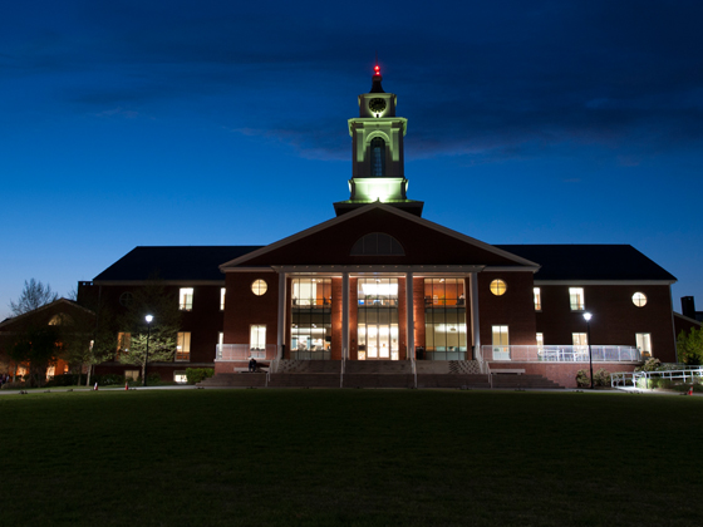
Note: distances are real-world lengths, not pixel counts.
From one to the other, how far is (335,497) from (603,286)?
131 feet

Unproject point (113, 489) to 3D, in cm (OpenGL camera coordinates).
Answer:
(-293, -279, -752)

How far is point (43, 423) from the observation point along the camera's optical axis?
44.3 feet

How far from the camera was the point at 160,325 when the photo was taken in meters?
41.5

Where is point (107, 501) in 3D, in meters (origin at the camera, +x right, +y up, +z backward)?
(-2.80, -2.73, -7.02)

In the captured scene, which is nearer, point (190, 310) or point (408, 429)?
point (408, 429)

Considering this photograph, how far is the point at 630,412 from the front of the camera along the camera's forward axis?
50.7ft

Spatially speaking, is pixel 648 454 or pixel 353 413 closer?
pixel 648 454

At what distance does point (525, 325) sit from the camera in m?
38.0

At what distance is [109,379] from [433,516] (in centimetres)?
3896

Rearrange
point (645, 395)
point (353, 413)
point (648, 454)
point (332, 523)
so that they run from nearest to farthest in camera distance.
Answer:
point (332, 523)
point (648, 454)
point (353, 413)
point (645, 395)

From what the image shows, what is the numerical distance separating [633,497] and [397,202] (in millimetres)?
41121

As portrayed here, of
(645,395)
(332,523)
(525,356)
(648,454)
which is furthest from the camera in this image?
(525,356)

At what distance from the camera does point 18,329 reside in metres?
43.6

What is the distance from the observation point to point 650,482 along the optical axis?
7.74 m

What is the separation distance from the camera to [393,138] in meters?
50.5

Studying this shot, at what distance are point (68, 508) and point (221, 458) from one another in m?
2.93

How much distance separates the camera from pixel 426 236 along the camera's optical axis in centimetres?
3856

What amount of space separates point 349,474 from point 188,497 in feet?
7.22

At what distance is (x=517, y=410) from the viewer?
15.6 metres

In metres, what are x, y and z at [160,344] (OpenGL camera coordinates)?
(-12.88, -5.46, -41.02)

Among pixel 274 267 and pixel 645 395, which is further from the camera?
pixel 274 267

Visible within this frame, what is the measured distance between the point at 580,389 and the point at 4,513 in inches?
1136
